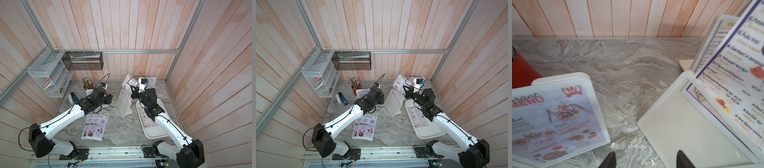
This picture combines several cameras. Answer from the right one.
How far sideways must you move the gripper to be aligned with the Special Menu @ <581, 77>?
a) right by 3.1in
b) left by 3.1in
b
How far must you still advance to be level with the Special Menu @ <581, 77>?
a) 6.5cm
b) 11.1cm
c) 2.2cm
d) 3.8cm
a
